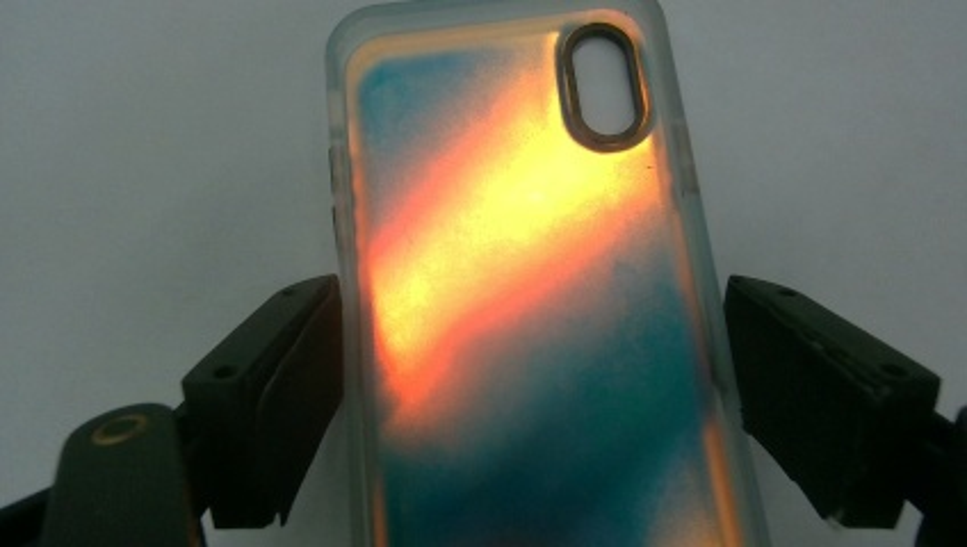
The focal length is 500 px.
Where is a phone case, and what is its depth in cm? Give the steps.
Position in the image: (525, 343)
Endpoints: (346, 295), (712, 262)
Size in the image = √((712 - 346)² + (295 - 262)²) = 367 px
Physical size ≈ 7.1 cm
Distance = focal length × physical size / size in the image = 500 × 7.1 / 367 = 9.7 cm
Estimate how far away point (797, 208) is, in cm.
11.2
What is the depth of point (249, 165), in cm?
11.5
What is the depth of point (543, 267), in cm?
9.2
